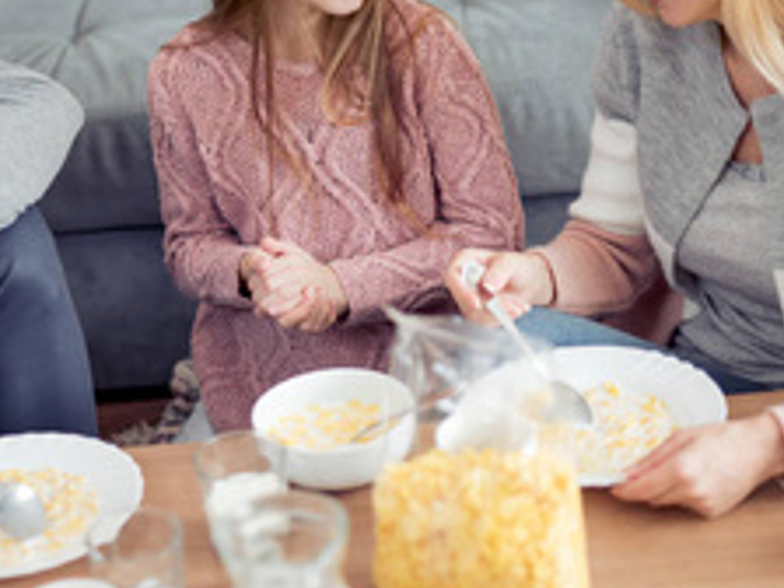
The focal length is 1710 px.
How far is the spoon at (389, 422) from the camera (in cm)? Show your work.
Edges: (353, 443), (455, 395)
Actual span parallel to the image plane ≈ 9.8 cm
Apparent span = √((455 − 353)² + (443 − 395)²) = 113 px
Depth = focal length × actual span / apparent span = 1710 × 9.8 / 113 = 148.3 cm
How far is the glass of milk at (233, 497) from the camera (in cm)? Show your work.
Edges: (212, 438), (239, 562)
Actual span parallel to the image plane ≈ 10.4 cm
Apparent span = √((239 − 212)² + (562 − 438)²) = 127 px
Depth = focal length × actual span / apparent span = 1710 × 10.4 / 127 = 140.0 cm
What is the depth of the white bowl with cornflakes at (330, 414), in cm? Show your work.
Edges: (251, 429), (413, 429)
Actual span parallel to the image plane ≈ 14.3 cm
Apparent span = 413 − 251 = 162 px
Depth = focal length × actual span / apparent span = 1710 × 14.3 / 162 = 150.9 cm
